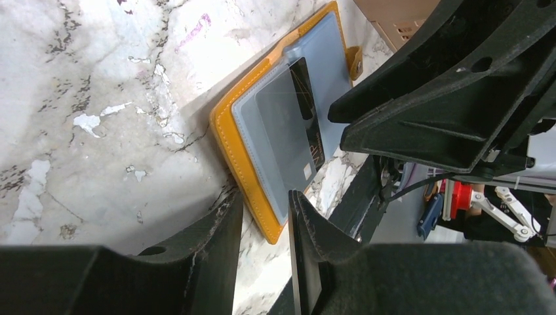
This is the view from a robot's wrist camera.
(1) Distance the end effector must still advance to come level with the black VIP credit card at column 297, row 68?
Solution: 0.084 m
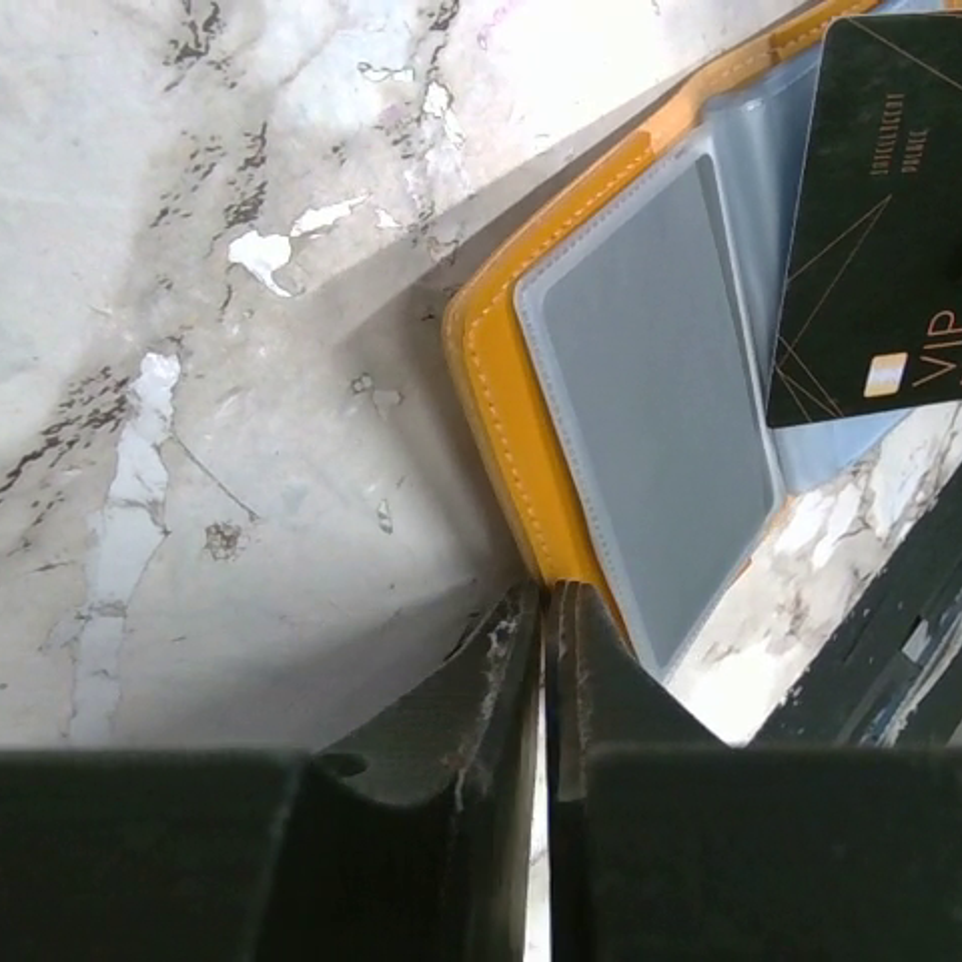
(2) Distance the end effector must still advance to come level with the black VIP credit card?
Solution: 0.071 m
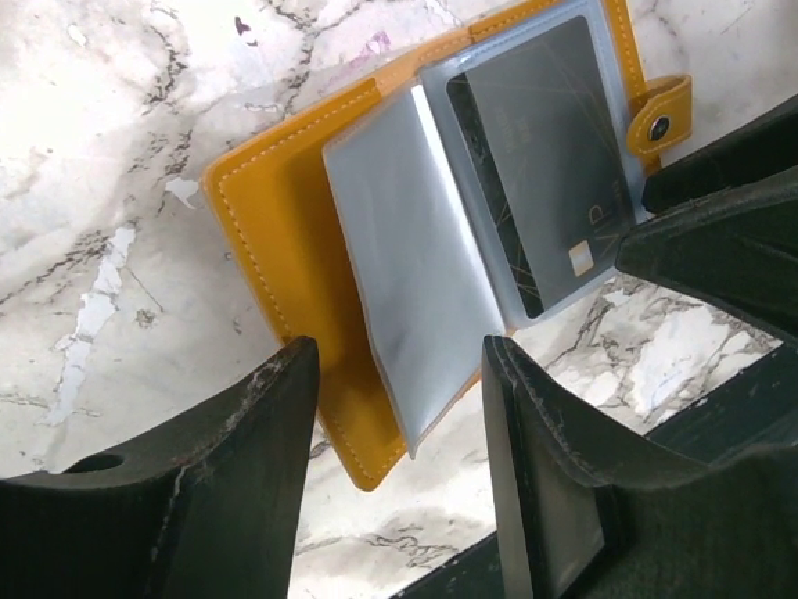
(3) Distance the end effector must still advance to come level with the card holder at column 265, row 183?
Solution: 0.020 m
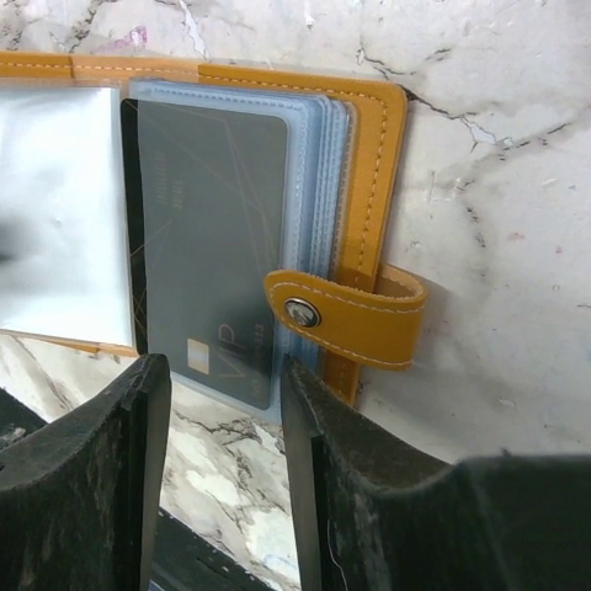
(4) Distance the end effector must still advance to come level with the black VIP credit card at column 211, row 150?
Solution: 0.036 m
